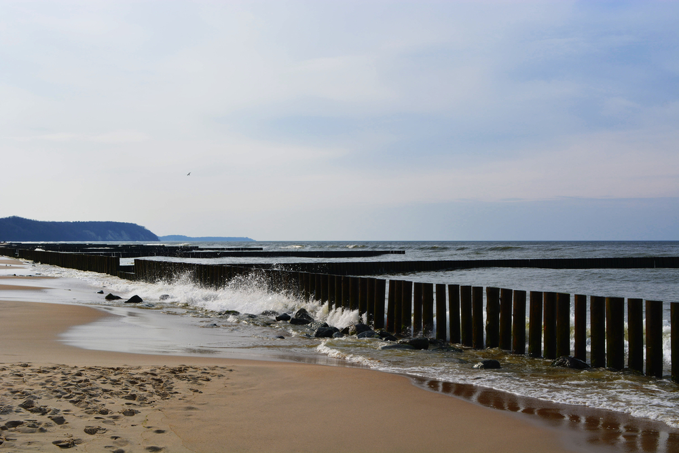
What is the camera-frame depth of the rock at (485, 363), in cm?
739.1
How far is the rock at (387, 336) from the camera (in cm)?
985.2
